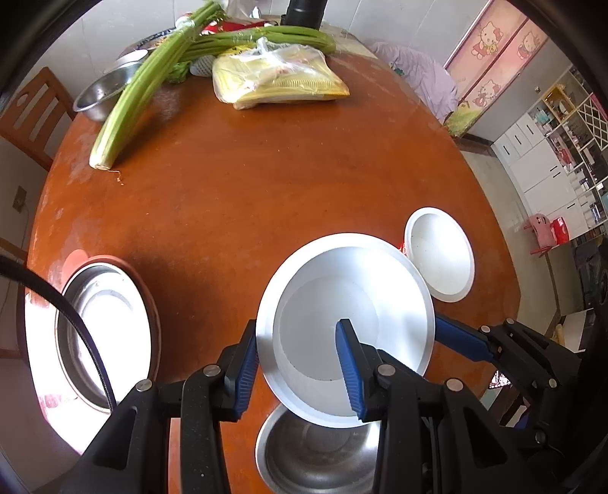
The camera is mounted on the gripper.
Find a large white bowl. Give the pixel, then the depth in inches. 310,317, 6 inches
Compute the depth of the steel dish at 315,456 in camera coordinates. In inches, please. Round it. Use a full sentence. The depth of the steel dish at 315,456 is 7 inches.
